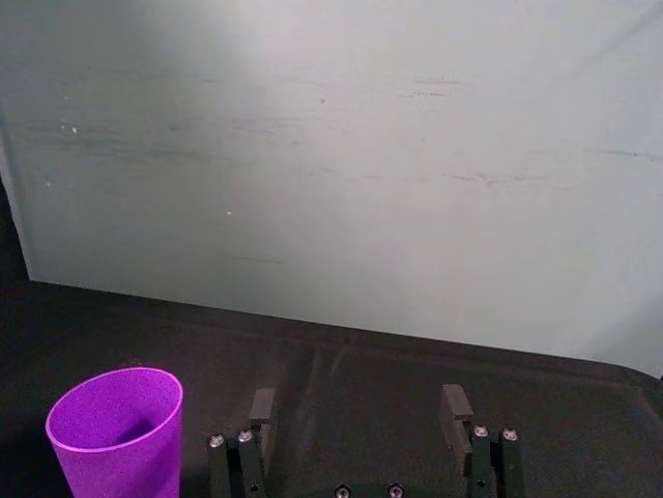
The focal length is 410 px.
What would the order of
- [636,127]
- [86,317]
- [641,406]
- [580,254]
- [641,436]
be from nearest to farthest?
[641,436] < [641,406] < [86,317] < [636,127] < [580,254]

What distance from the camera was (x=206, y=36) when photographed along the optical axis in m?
0.675

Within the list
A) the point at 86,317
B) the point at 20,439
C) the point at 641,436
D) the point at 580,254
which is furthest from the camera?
the point at 580,254

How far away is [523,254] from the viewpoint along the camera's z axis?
2.219 feet

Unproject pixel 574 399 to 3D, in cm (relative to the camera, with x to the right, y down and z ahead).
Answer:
(21.3, 13.1, 35.4)

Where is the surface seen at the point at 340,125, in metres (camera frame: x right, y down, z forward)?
(0.016, -0.206, 0.673)

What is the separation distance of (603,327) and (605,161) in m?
0.282

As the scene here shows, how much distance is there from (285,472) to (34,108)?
33.66 inches

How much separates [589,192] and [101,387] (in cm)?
68.2

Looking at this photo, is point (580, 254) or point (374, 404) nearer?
point (374, 404)

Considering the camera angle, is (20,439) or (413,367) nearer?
(20,439)

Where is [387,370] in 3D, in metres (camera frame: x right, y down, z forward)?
(0.053, 0.113, 0.382)

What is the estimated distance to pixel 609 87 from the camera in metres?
0.575

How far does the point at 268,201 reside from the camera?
739 millimetres

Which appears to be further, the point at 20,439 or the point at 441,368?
the point at 441,368

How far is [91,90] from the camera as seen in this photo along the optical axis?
746mm

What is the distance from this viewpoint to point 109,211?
815mm

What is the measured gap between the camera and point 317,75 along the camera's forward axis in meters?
0.657

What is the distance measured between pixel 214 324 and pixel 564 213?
1.810 ft

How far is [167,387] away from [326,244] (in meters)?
0.530

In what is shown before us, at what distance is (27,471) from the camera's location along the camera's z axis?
0.273 m

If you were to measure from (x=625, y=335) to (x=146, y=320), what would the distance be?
0.745 metres

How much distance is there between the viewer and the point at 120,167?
78.1 cm
